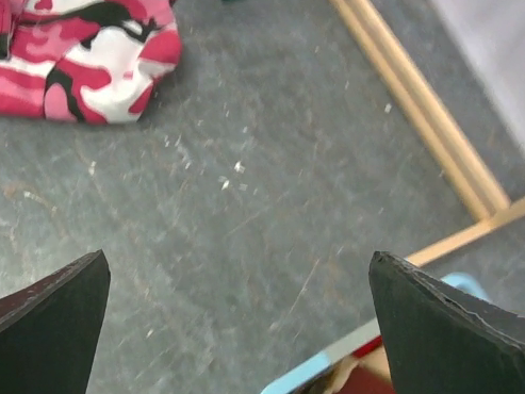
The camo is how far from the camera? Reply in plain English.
Measured from the camera, the camo is 17.5 inches away.

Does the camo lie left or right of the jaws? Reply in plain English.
To grasp the camo, the jaws have to slide left.

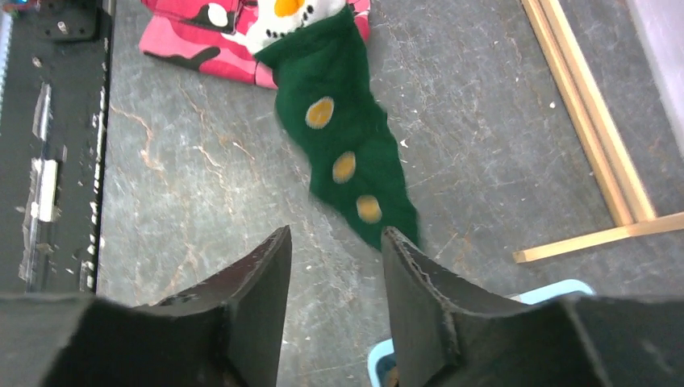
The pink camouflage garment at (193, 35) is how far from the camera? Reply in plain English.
Measured from the camera, the pink camouflage garment is 16.3 inches away.

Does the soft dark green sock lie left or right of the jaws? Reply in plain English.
To grasp the soft dark green sock, the jaws have to slide left.

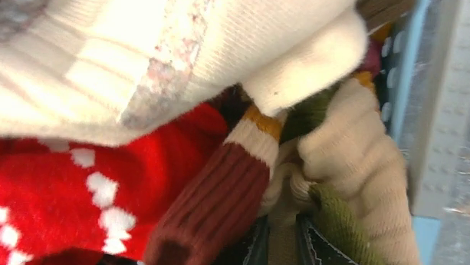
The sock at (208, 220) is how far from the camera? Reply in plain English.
Measured from the camera, the sock at (208, 220) is 3.7 inches away.

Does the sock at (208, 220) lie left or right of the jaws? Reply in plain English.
To grasp the sock at (208, 220), the jaws have to slide left.

